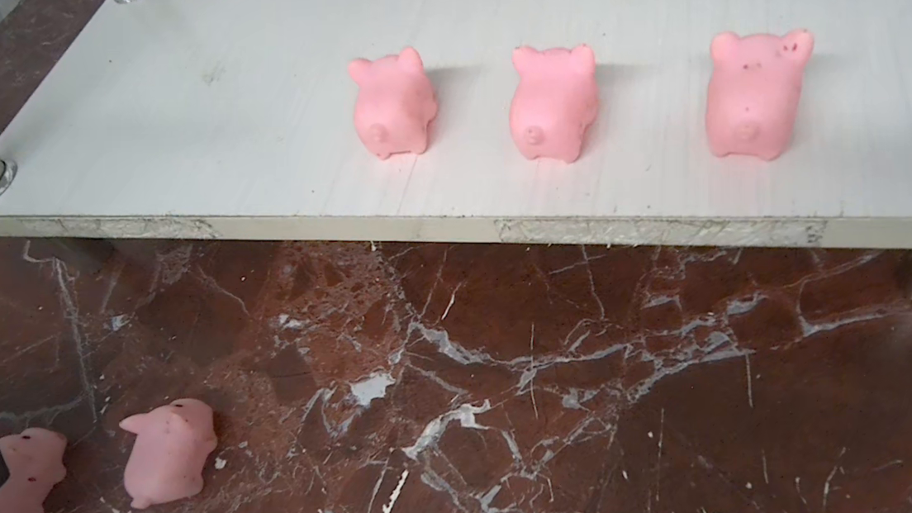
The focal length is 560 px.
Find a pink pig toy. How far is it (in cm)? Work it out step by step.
Location: (756, 82)
Endpoints: (753, 154), (763, 35)
Size in the image = √((763 − 753)² + (154 − 35)²) = 119 px
Real size ≈ 3.9 cm
Depth = focal length × real size / size in the image = 560 × 3.9 / 119 = 18.4 cm
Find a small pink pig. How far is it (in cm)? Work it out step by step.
Location: (558, 92)
Endpoints: (554, 49), (554, 158)
Size in the image = 158 − 49 = 109 px
Real size ≈ 3.8 cm
Depth = focal length × real size / size in the image = 560 × 3.8 / 109 = 19.5 cm
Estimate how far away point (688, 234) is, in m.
0.204
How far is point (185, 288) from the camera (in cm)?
32.5
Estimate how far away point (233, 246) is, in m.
0.332
